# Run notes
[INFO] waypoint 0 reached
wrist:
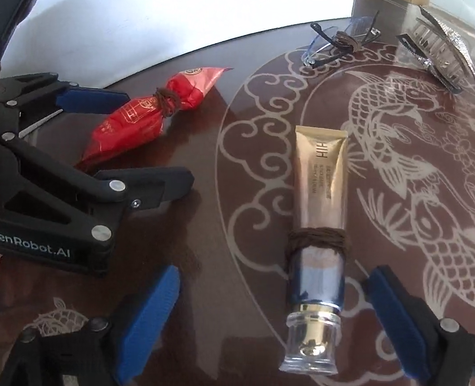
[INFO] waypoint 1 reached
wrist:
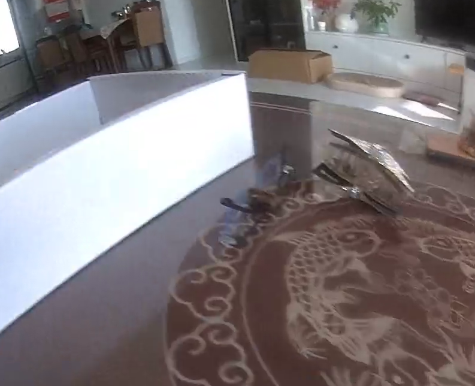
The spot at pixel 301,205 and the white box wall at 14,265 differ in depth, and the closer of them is the white box wall at 14,265.
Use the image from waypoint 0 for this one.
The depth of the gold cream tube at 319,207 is 12 cm.
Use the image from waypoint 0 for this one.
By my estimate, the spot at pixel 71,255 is 9 cm from the camera.
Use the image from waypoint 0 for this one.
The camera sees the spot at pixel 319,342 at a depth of 8 cm.
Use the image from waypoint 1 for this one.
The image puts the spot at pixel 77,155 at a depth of 25 cm.
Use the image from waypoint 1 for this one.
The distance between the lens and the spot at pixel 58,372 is 19 cm.
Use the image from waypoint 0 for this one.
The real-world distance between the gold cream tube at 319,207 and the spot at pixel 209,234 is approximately 6 cm.
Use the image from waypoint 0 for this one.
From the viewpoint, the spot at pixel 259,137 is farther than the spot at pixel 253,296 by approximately 5 cm.
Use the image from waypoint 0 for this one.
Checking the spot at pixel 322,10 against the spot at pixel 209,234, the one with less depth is the spot at pixel 209,234.
